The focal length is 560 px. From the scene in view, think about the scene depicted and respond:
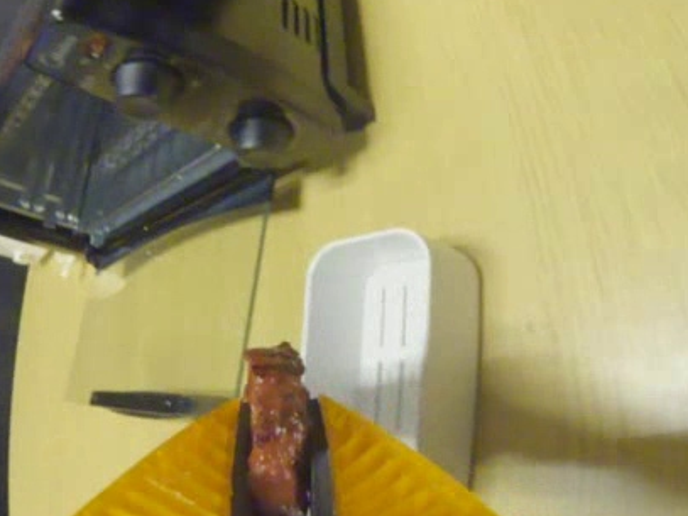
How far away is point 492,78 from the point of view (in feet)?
0.888

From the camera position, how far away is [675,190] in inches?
7.50

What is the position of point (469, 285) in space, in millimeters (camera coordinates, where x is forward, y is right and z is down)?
(234, 55, 14)

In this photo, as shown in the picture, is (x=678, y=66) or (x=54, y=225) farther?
(x=54, y=225)

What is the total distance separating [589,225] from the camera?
217mm

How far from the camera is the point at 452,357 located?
0.710 feet

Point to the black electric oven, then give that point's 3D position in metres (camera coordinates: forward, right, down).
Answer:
(183, 63), at (0.220, -0.071, -0.098)

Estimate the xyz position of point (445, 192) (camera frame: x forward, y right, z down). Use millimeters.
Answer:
(278, 54, -38)

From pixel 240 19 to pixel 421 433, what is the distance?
0.764 ft

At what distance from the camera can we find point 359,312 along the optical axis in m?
0.276

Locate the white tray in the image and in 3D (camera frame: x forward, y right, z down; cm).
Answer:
[391,344], at (26.5, 2.4, 4.8)

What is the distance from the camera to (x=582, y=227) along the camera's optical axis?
0.717ft

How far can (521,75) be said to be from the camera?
0.258m

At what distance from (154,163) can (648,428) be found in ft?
1.321

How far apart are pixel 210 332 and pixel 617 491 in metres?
0.299

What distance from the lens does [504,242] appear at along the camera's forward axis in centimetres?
24.5

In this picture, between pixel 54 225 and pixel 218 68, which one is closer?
pixel 218 68

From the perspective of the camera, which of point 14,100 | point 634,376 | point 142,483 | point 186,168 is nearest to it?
point 142,483

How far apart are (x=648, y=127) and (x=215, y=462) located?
21.7cm
